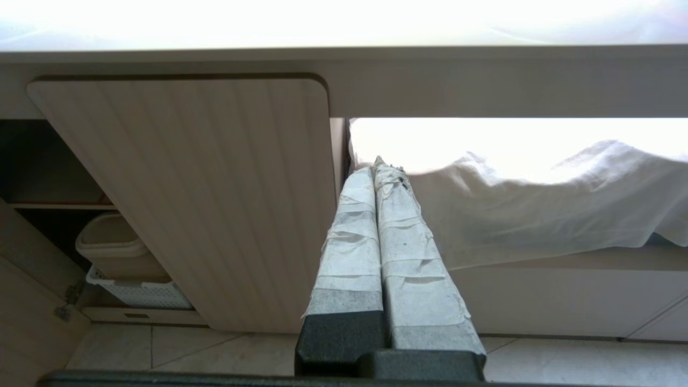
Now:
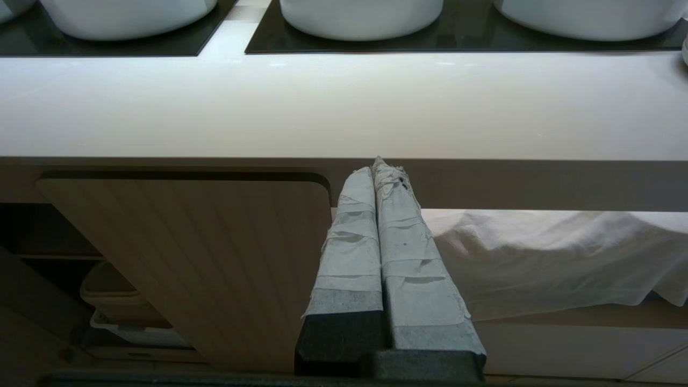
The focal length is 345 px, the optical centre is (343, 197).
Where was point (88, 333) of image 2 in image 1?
[84, 293]
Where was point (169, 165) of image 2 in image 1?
[164, 60]
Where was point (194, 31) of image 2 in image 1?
out of view
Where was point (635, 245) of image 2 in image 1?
[639, 180]
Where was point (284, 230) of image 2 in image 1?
[283, 145]
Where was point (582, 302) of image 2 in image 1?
[585, 246]
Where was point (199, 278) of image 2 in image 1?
[196, 213]
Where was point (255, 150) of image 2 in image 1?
[252, 42]
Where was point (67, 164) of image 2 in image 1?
[59, 62]
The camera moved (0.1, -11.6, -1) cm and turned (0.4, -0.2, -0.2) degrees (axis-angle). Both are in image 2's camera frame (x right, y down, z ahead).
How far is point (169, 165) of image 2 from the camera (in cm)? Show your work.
In image 1: (164, 60)
Lens distortion: small
Without the rotation = (164, 60) rotated by (-0.4, 0.2, 0.2) degrees = (166, 62)
Disparity in y = 62 − 165 = -103 px
Pixels from centre = 62 − 197 = -135 px
Depth = (focal length × move down − pixels from centre × move ahead) / disparity = (345 × (-11.6) − (-135) × (-1)) / (-103) = (-4002 − 135) / (-103) = -4137 / (-103) = 40.2 cm
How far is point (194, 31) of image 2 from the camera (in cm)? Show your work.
In image 1: out of view, so can't triangulate
Depth ≈ 65.0 cm
